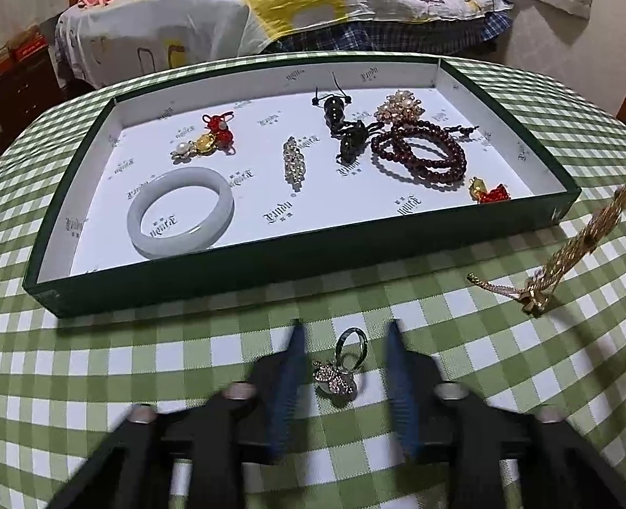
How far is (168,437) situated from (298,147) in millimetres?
203

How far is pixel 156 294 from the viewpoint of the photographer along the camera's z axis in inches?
5.79

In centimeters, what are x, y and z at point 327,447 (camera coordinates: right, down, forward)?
(0.4, 7.6, 11.4)

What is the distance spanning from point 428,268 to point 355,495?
11.6 centimetres

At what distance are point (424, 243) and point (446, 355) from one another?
0.057 meters

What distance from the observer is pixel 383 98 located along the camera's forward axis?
27.5 cm

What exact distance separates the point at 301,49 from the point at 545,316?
53.7cm

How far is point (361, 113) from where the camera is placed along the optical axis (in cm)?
25.7

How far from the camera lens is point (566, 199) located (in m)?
0.152

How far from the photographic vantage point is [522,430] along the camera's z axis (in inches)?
2.34

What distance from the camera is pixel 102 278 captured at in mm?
126

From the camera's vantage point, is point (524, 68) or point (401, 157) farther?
point (524, 68)

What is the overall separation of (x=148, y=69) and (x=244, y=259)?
2.585ft

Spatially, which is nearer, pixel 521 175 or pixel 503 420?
pixel 503 420

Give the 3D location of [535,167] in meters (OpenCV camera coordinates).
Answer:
(0.157, -0.063, 0.189)

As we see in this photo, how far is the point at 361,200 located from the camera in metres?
0.193

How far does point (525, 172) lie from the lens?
0.200m

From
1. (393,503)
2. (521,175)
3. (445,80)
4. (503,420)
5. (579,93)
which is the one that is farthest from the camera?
(579,93)

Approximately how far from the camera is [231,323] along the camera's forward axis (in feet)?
0.487

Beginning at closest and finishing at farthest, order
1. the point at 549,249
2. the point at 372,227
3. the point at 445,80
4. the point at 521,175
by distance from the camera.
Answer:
the point at 372,227 < the point at 549,249 < the point at 521,175 < the point at 445,80

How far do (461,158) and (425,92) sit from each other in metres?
0.129

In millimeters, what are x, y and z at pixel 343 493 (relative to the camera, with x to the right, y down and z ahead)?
(9, 92, 102)

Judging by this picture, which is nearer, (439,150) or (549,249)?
(549,249)
